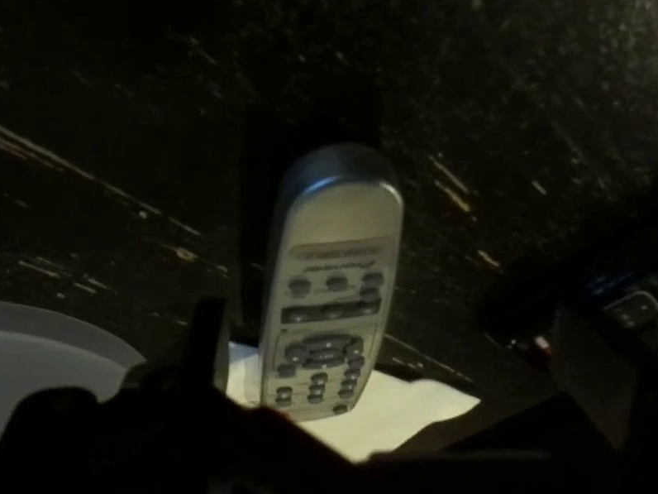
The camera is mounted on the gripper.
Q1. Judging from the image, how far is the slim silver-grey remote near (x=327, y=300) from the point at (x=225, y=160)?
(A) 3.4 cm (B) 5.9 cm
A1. (B) 5.9 cm

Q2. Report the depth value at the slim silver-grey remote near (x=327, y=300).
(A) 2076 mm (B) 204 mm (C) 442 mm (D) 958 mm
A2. (B) 204 mm

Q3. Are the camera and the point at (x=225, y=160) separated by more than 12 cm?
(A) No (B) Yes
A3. (B) Yes

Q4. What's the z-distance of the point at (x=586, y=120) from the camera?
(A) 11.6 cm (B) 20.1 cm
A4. (B) 20.1 cm

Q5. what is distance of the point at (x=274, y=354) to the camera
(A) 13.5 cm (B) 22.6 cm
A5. (B) 22.6 cm

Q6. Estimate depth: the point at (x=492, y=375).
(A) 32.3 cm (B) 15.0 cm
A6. (A) 32.3 cm

